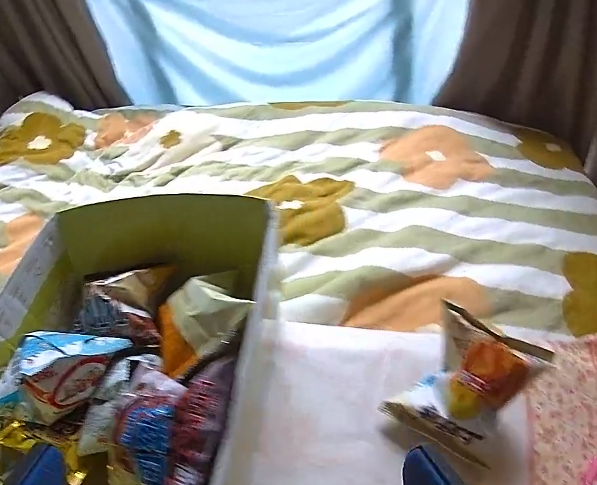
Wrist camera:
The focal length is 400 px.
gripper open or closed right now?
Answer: It looks open, with the two dark tips at the bottom edge spread wide apart.
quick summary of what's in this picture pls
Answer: An open box of small snack-like packets sits beside a single packet on a white surface, with a flowered, striped bedspread and curtains behind.
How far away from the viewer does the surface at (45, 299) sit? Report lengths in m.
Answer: approximately 0.360 metres
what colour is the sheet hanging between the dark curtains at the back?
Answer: It's light blue.
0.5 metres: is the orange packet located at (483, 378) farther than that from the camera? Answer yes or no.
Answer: no
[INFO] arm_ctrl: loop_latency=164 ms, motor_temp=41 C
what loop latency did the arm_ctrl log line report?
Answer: 164 ms
